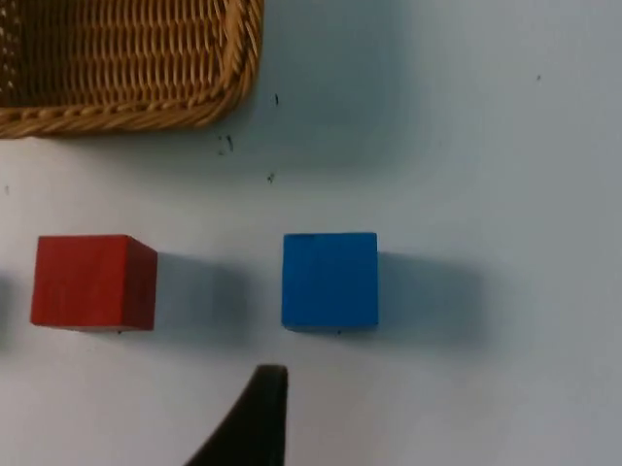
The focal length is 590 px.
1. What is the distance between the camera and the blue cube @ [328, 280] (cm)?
Roughly 30.3 centimeters.
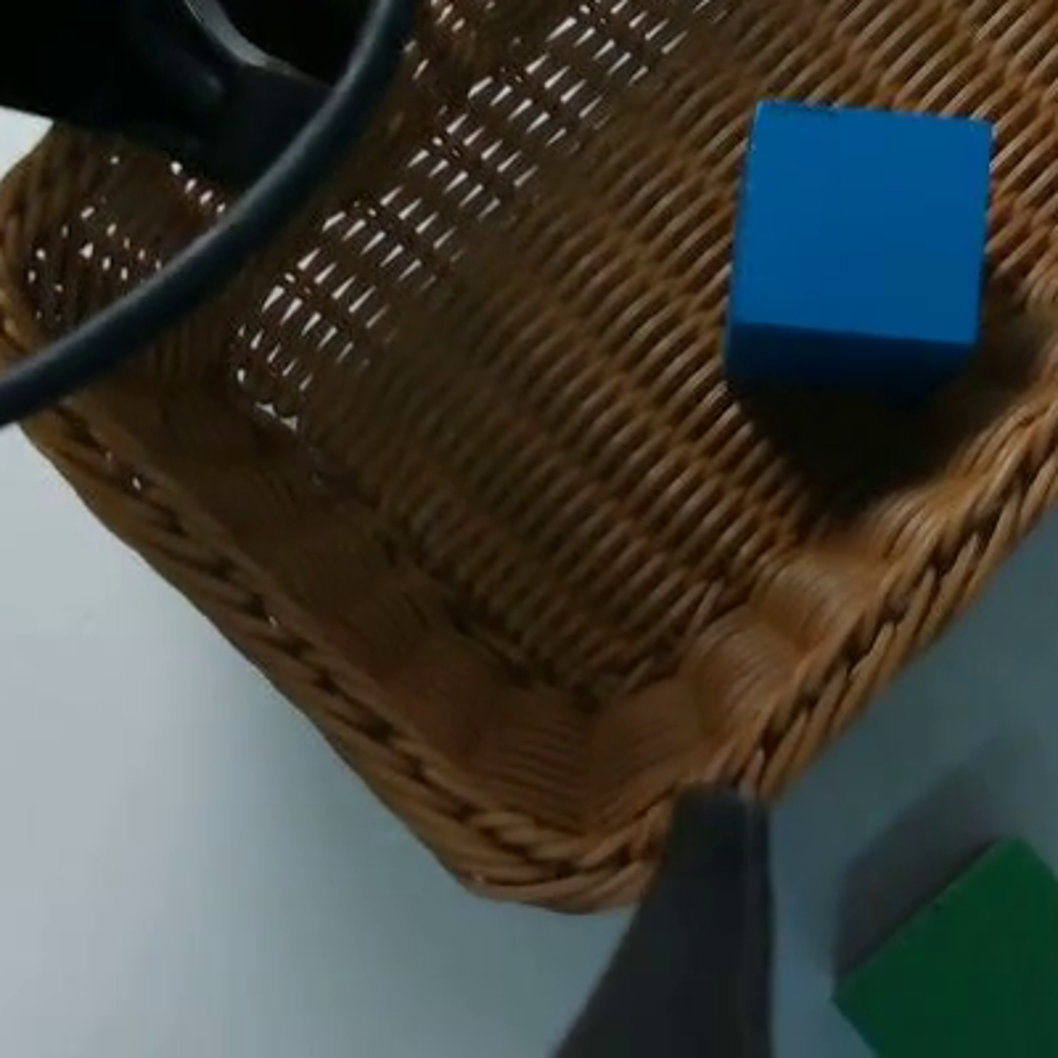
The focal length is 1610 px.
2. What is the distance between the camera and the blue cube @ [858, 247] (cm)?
Roughly 33.2 centimeters.
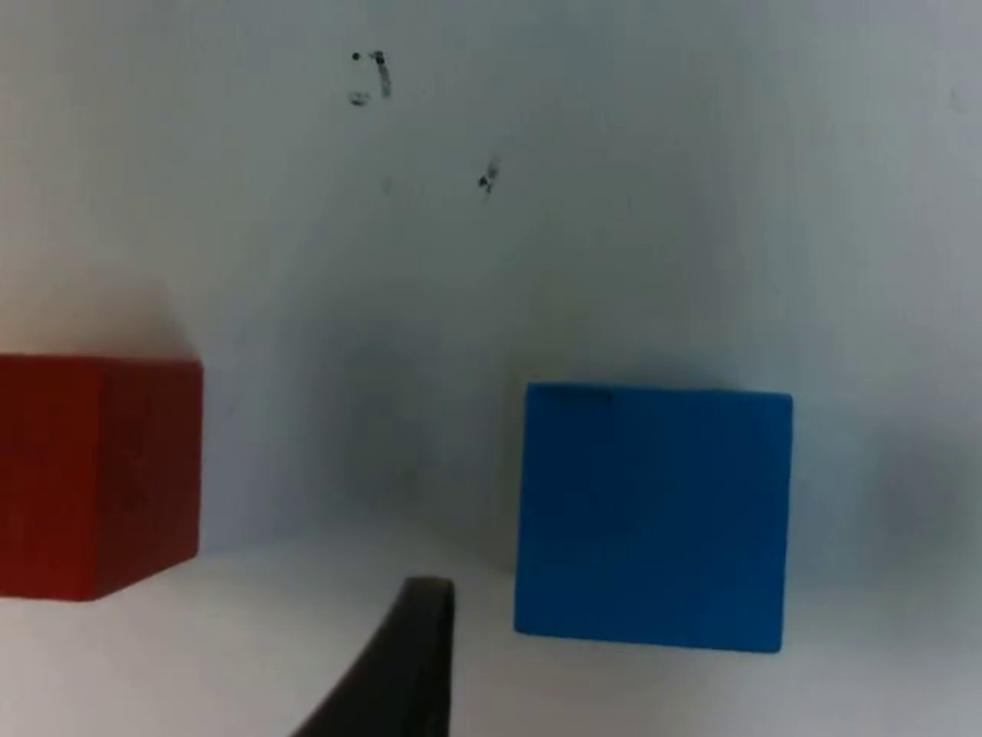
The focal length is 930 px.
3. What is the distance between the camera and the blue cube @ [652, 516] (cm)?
Roughly 17.6 centimeters.
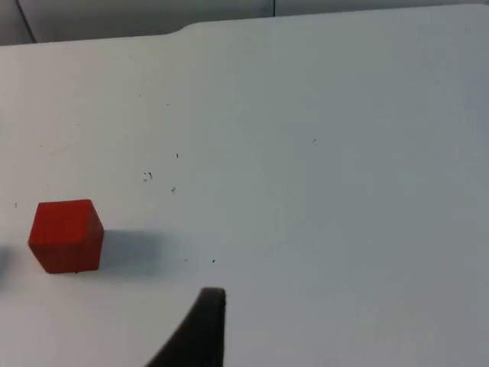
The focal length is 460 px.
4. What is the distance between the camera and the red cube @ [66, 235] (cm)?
Roughly 42.1 centimeters.
